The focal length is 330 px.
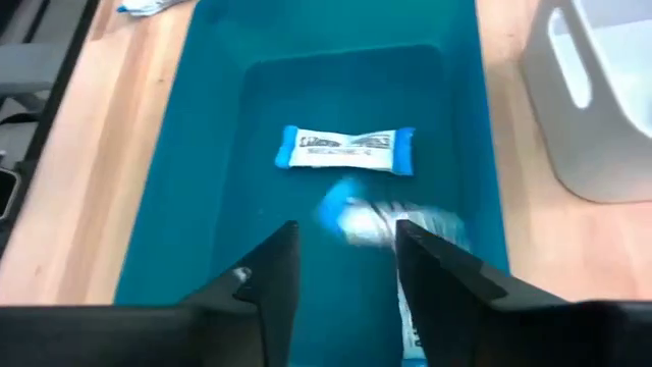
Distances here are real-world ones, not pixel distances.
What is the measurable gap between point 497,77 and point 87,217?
1.108ft

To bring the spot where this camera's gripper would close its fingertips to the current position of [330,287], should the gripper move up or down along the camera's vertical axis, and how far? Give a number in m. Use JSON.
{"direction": "down", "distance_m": 0.048}

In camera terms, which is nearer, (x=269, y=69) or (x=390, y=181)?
(x=390, y=181)

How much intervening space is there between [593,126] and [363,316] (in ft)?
0.51

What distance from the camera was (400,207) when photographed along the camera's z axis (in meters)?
0.21

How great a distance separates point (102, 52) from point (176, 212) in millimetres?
251

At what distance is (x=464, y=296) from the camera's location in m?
0.07

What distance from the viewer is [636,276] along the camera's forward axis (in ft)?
0.57

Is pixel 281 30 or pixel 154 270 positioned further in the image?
pixel 281 30

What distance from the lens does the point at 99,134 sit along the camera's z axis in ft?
0.99

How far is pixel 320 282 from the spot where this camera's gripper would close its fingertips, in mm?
112

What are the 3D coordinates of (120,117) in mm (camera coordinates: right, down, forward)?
(-188, -58, 304)

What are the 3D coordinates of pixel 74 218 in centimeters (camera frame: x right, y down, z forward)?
(-20.8, 3.1, 27.3)

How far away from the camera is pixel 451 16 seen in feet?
0.74

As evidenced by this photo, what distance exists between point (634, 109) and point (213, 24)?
28.7 cm

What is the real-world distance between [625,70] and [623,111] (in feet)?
0.39

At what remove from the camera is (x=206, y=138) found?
0.773 feet

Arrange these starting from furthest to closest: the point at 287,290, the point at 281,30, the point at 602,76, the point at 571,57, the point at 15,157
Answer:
the point at 15,157 → the point at 281,30 → the point at 571,57 → the point at 602,76 → the point at 287,290

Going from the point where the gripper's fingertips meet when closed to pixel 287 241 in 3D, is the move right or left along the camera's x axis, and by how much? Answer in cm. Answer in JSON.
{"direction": "left", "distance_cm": 2.0}

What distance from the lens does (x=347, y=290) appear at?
205mm

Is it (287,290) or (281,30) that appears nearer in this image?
(287,290)

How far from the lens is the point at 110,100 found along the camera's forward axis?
0.31m

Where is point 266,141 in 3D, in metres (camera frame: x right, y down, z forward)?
(-0.044, -0.031, 0.256)

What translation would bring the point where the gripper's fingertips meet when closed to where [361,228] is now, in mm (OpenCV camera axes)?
(14, 12, 106)

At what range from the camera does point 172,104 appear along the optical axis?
0.676ft

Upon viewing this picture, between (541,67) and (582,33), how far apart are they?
0.05 metres

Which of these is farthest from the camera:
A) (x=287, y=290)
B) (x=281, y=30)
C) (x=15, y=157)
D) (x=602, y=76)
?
(x=15, y=157)
